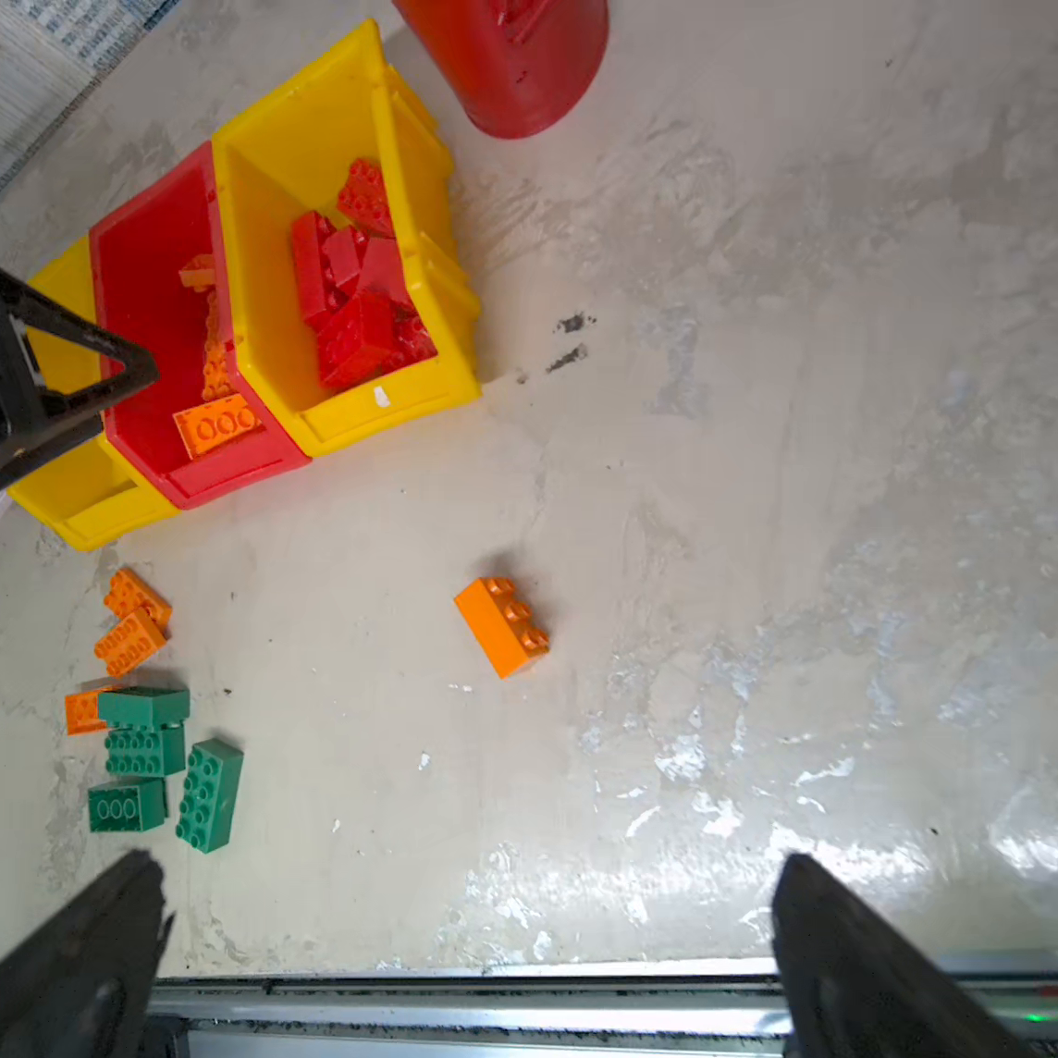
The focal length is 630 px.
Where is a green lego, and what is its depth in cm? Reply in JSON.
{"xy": [136, 707], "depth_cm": 45.4}
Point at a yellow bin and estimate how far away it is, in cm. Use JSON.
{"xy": [345, 113], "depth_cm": 35.7}
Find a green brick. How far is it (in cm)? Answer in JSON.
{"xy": [215, 760], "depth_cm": 43.1}
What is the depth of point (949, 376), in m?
0.26
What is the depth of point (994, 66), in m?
0.26
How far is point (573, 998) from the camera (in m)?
0.33
